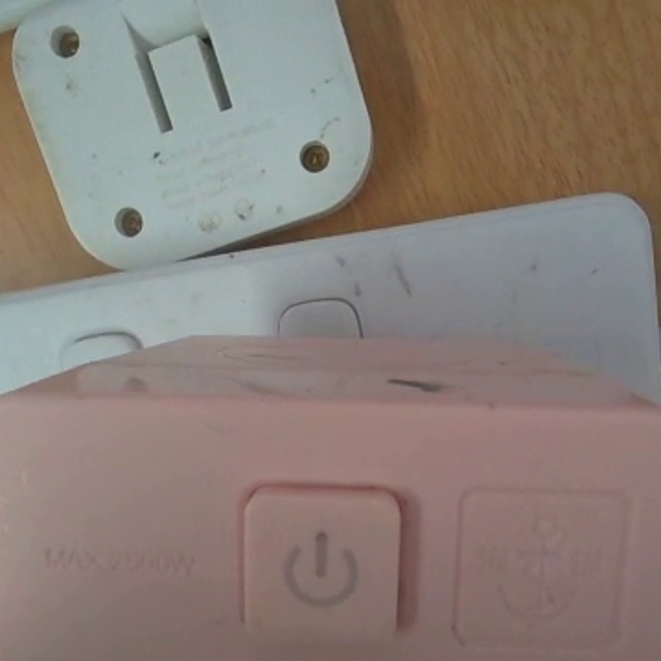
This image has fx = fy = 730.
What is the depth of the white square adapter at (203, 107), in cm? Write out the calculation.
Physical size ≈ 6.5 cm
Opposite edges: (42, 150), (354, 68)
Size in the image = √((354 − 42)² + (150 − 68)²) = 323 px
Depth = focal length × physical size ÷ size in the image = 730 × 6.5 ÷ 323 = 14.7 cm
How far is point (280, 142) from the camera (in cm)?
14.1
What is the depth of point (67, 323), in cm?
13.8
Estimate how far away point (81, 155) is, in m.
0.145
